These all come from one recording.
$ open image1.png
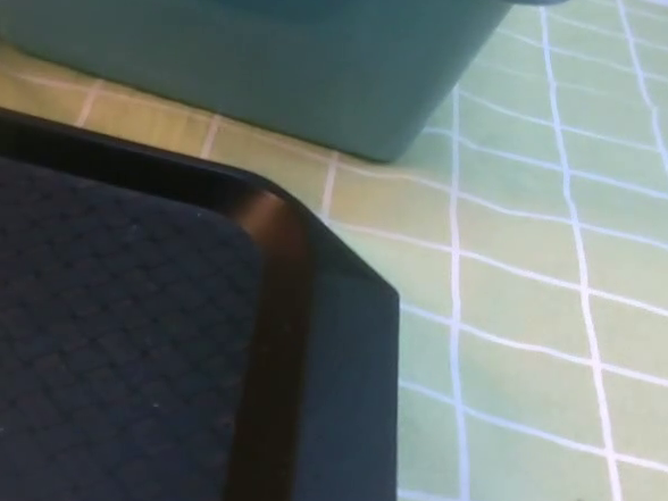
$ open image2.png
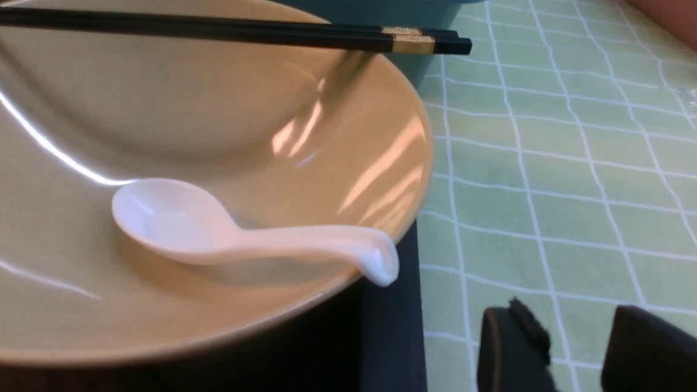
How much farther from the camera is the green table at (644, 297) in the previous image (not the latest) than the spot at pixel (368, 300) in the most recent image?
17 centimeters

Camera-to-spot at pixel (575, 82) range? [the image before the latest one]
Approx. 52 centimeters

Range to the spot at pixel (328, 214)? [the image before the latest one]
Approx. 38 centimeters

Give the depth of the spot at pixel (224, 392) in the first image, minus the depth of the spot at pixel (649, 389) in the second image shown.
20 centimeters

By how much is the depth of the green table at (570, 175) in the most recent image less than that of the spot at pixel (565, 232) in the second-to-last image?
6 centimeters

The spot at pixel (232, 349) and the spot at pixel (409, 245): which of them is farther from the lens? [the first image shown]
The spot at pixel (409, 245)

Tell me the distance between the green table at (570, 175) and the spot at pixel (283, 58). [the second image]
Approx. 20 centimeters

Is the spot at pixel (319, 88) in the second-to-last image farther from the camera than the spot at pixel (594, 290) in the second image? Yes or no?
Yes

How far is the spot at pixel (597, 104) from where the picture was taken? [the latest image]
Approx. 43 centimeters

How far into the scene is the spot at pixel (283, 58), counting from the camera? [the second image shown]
Approx. 29 centimeters

